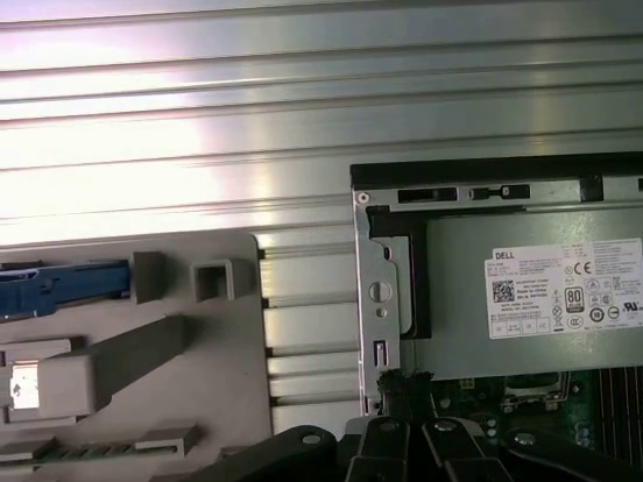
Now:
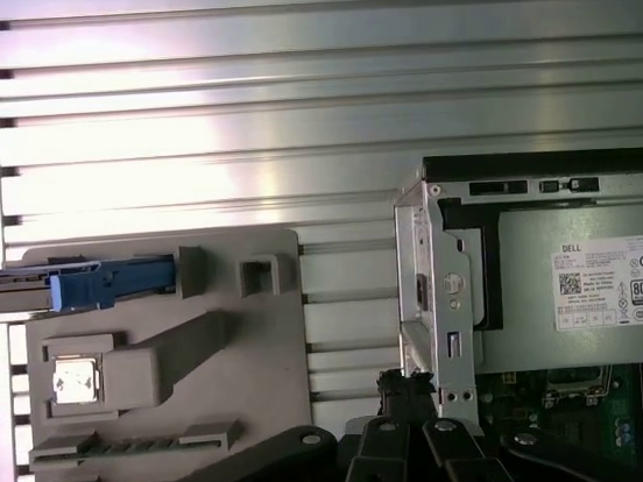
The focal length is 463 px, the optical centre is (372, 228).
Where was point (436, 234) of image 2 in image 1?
[362, 242]
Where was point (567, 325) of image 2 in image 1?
[500, 333]
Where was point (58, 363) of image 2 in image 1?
[16, 369]
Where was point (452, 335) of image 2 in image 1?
[378, 344]
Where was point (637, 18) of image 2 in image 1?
[600, 21]
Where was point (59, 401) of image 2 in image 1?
[16, 406]
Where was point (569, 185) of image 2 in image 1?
[499, 192]
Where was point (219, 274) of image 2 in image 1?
[179, 278]
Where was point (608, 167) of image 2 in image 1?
[540, 173]
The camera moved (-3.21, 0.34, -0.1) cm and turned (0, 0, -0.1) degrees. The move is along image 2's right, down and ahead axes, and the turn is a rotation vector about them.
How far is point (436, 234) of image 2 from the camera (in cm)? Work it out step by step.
In image 1: (362, 242)
Lens distortion: small
Without the rotation = (362, 242) rotated by (0, 0, 0.1) degrees = (362, 242)
Shift in x = 362 − 436 = -74 px
Pixels from centre = 362 − 372 = -10 px
Depth = (focal length × move right − pixels from centre × move ahead) ÷ shift = (463 × (-3.21) − (-10) × (-0.1)) ÷ (-74) = (-1486.23 − 1) ÷ (-74) = -1487.23 ÷ (-74) = 20.1 cm
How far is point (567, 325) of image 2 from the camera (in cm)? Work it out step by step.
In image 1: (500, 333)
Lens distortion: small
Without the rotation = (500, 333) rotated by (0, 0, 0.1) degrees = (500, 333)
Shift in x = 500 − 567 = -67 px
Pixels from centre = 500 − 372 = 128 px
Depth = (focal length × move right − pixels from centre × move ahead) ÷ shift = (463 × (-3.21) − 128 × (-0.1)) ÷ (-67) = (-1486.23 − (-12.8)) ÷ (-67) = -1473.43 ÷ (-67) = 22.0 cm
